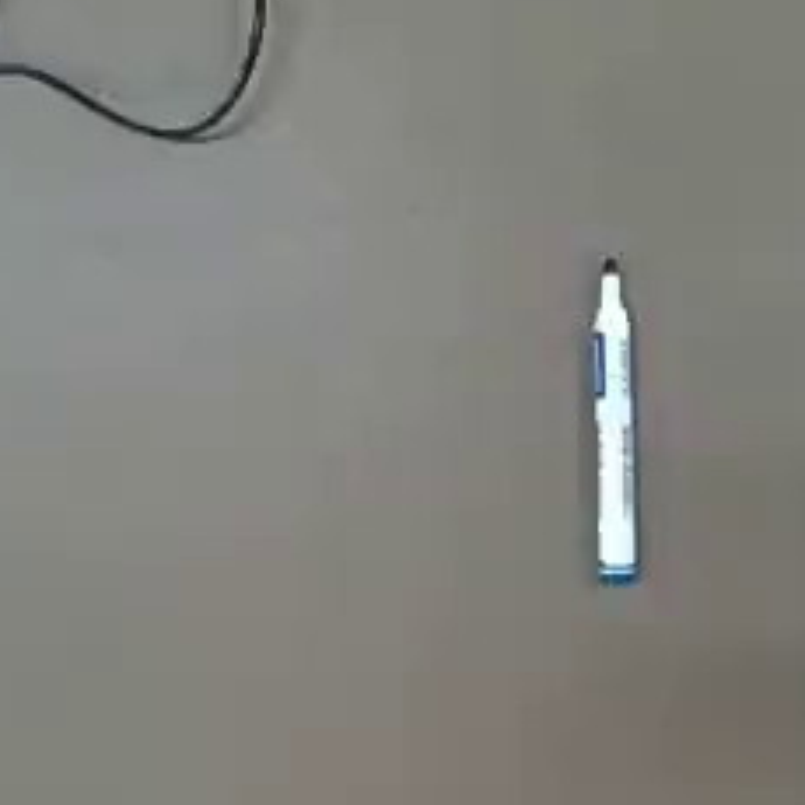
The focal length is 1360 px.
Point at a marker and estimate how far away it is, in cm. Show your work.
Pixel: (614, 428)
Edge pixels: (609, 260), (620, 582)
Size in pixels = √((620 - 609)² + (582 - 260)²) = 322 px
Actual size ≈ 13.6 cm
Distance from the camera = focal length · actual size / size in pixels = 1360 · 13.6 / 322 = 57.4 cm
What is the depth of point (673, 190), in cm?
56.6
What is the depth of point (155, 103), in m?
0.57
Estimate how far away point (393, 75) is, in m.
0.56
